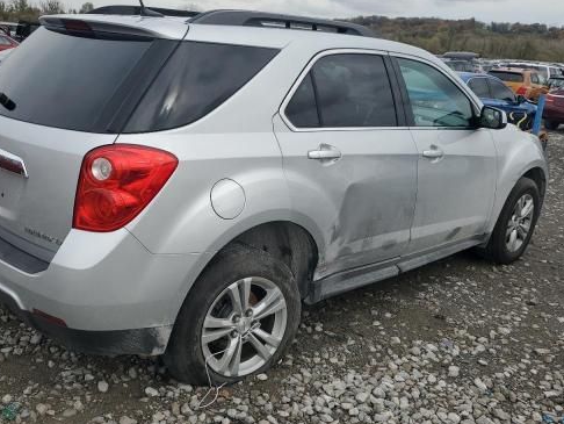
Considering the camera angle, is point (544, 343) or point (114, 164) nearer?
point (114, 164)

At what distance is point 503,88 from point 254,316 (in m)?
12.2

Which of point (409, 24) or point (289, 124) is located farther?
point (409, 24)

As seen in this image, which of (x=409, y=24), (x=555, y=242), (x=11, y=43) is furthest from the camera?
(x=409, y=24)

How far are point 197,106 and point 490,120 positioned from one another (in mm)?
2525

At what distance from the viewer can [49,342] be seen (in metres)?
3.29

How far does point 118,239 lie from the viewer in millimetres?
2408

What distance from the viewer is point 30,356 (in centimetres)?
315

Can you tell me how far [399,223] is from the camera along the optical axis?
12.2 feet

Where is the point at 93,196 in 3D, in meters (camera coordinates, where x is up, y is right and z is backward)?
(0.06, -0.77, -2.40)

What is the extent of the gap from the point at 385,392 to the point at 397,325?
0.81 metres

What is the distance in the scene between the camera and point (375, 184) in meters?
3.43

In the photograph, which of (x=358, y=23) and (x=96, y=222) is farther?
(x=358, y=23)

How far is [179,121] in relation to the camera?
258cm

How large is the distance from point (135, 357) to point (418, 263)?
1.95m

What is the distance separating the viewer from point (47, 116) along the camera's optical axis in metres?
2.64

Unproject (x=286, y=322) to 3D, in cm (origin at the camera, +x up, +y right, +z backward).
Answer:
(-57, 2, -313)

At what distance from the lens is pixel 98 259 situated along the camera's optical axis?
7.84 feet

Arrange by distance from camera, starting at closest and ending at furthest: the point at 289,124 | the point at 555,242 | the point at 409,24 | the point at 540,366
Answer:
the point at 289,124, the point at 540,366, the point at 555,242, the point at 409,24

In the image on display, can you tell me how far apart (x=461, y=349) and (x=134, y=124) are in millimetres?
2460

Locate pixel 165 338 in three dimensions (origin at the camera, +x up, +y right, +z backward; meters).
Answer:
(-0.57, -0.52, -2.68)

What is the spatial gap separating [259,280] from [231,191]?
0.51 meters

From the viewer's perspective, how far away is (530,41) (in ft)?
214
